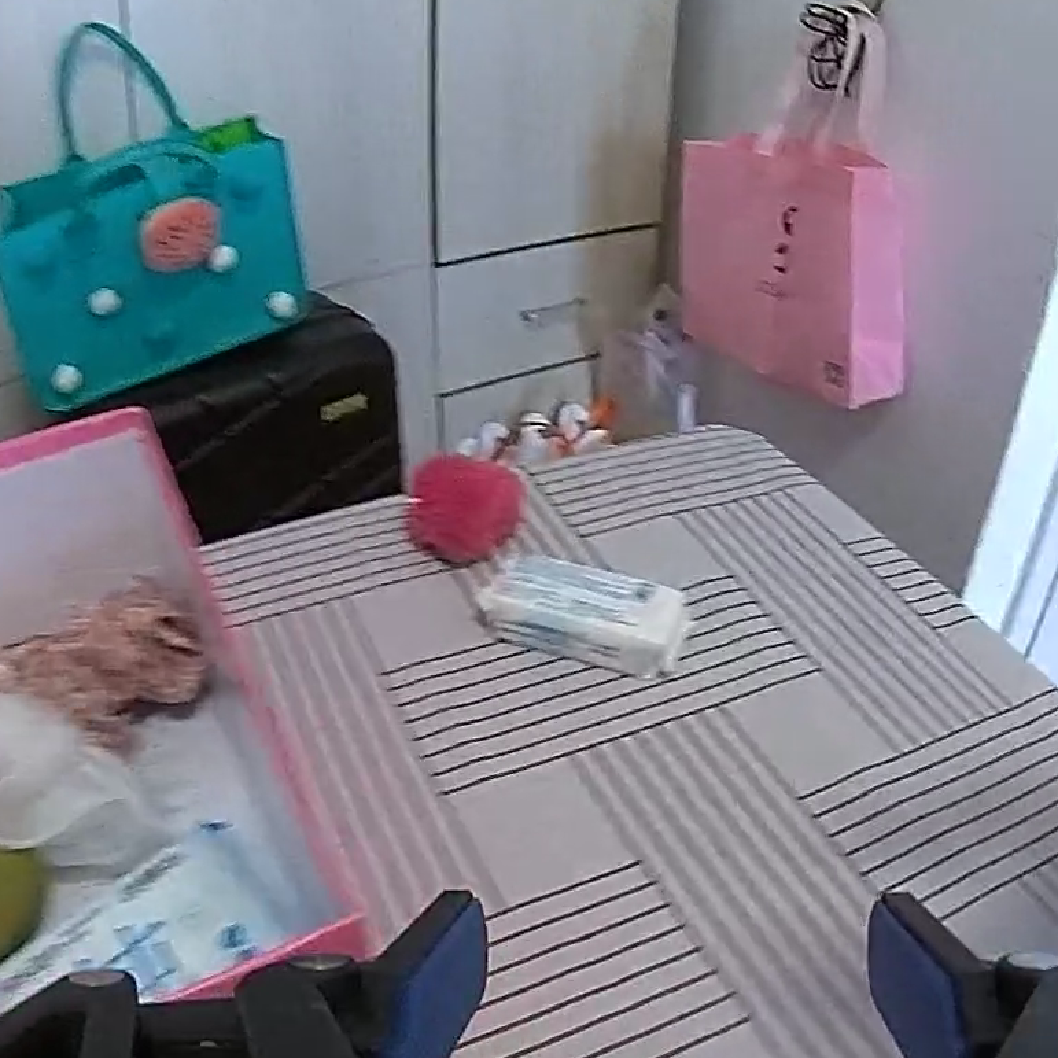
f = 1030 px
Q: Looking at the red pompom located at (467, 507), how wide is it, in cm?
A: I'd say 5.5cm.
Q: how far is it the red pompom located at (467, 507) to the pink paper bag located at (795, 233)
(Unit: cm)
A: Straight line: 70.3cm.
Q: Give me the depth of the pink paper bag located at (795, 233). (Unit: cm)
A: Close to 102.3cm.
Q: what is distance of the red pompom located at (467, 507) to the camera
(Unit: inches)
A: That's 19.2in.
